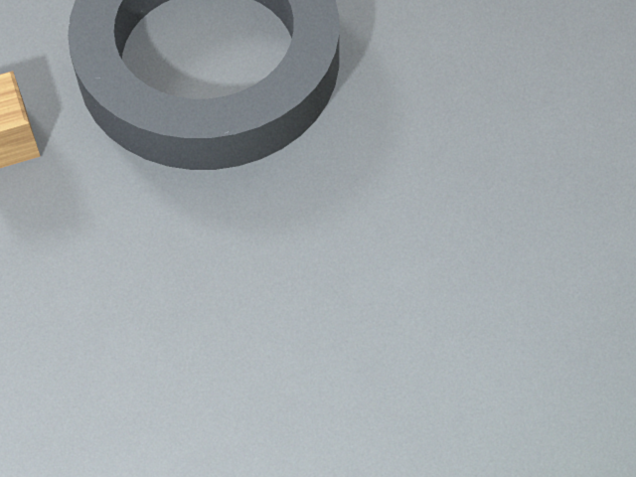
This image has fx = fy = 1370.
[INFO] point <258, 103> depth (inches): 22.0
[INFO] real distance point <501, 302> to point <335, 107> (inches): 4.5
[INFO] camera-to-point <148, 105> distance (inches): 22.0
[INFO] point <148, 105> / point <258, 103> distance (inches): 1.8
